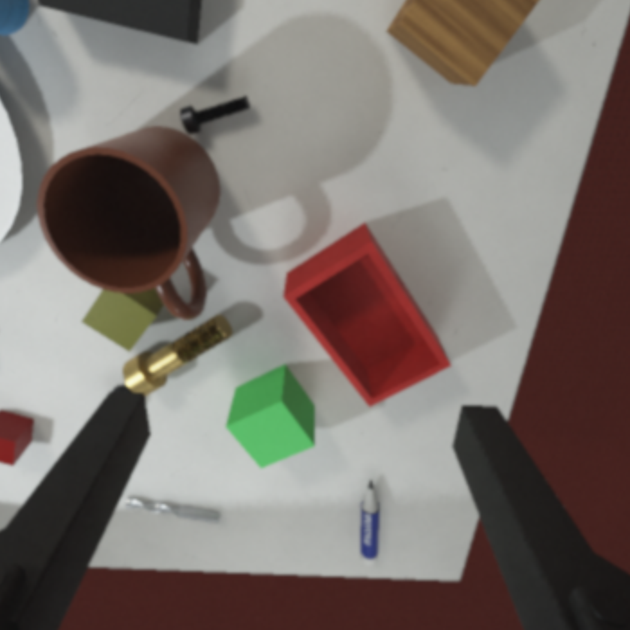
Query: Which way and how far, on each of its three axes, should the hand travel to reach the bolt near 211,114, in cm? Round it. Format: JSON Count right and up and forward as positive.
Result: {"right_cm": -6, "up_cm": 6, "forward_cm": 21}
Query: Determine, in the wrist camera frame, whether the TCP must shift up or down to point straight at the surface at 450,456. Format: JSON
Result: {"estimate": "down"}
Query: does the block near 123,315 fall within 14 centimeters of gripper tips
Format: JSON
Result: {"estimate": false}
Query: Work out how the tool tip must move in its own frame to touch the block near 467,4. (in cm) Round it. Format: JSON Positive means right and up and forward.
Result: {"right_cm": 7, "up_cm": 10, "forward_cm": 17}
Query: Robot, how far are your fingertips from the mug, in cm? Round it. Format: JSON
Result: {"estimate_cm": 25}
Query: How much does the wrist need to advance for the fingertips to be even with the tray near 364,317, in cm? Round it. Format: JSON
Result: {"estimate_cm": 22}
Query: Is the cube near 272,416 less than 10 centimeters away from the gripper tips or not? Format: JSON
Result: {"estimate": false}
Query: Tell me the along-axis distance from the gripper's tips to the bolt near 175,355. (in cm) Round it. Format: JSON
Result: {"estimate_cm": 20}
